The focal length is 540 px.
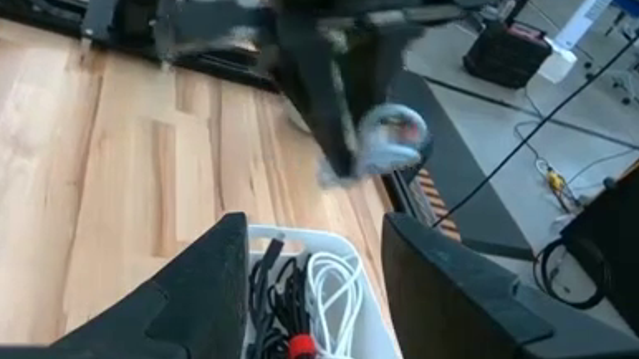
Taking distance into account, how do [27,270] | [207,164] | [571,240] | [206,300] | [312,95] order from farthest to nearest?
[571,240]
[207,164]
[27,270]
[312,95]
[206,300]

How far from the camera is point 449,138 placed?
3.034 metres

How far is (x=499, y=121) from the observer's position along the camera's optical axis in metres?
3.559

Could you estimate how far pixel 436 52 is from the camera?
4.013 metres

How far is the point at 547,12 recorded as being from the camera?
200.31 inches

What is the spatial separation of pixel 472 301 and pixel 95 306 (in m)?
0.423

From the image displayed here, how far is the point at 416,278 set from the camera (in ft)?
0.290

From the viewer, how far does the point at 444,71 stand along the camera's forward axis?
3.774 meters

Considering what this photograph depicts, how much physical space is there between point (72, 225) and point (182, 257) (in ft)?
1.447

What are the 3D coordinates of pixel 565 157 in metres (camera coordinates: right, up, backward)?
(1.551, 0.145, -3.559)

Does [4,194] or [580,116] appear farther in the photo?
[580,116]

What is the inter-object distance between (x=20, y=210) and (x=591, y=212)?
98.69 inches

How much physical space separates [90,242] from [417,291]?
1.458 feet

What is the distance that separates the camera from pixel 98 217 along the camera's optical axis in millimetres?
495

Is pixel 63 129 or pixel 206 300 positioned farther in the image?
pixel 63 129

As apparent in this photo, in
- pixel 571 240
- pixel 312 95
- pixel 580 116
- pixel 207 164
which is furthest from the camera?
pixel 580 116

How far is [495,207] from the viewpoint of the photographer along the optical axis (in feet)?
8.859

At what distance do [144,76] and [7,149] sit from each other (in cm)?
23.1

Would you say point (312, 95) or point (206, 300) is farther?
point (312, 95)

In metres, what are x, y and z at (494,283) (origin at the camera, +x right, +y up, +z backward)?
(0.024, -0.014, -0.077)

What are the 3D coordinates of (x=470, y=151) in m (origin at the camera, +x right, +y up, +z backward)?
(0.822, 0.160, -3.030)

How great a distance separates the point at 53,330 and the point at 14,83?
30.9 centimetres

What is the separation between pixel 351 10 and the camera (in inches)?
10.49
